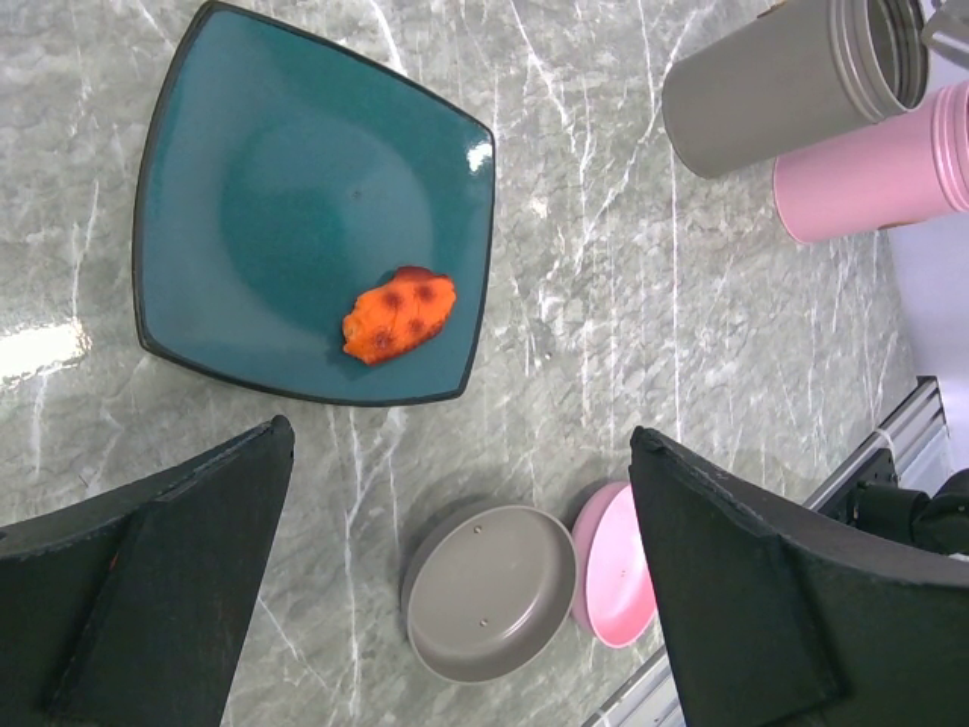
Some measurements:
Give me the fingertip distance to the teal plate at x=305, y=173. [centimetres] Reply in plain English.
From the fingertips, the distance to the teal plate at x=305, y=173 comes to 21.4 centimetres.

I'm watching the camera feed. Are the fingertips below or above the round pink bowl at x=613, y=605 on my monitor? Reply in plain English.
In the photo, the fingertips are above the round pink bowl at x=613, y=605.

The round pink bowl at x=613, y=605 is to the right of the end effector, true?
Yes

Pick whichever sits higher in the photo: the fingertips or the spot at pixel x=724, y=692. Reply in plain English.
The fingertips are higher in the photo.

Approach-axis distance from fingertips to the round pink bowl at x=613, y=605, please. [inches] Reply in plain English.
In the gripper's forward direction, the gap from the tips to the round pink bowl at x=613, y=605 measures 2.4 inches.

